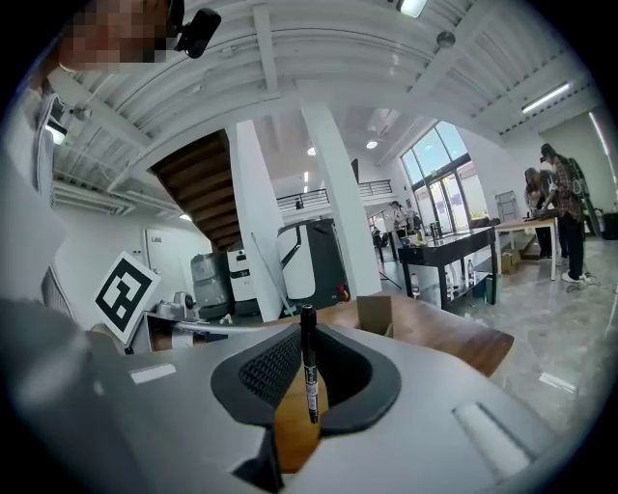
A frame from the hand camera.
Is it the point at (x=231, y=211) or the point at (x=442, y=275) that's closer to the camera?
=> the point at (x=442, y=275)
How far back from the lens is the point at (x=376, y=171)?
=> 597 centimeters
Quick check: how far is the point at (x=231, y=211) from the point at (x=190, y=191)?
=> 75 centimeters
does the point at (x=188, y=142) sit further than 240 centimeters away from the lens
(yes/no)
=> no
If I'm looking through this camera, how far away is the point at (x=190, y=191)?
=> 182 centimeters
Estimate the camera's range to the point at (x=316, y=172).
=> 566 centimeters
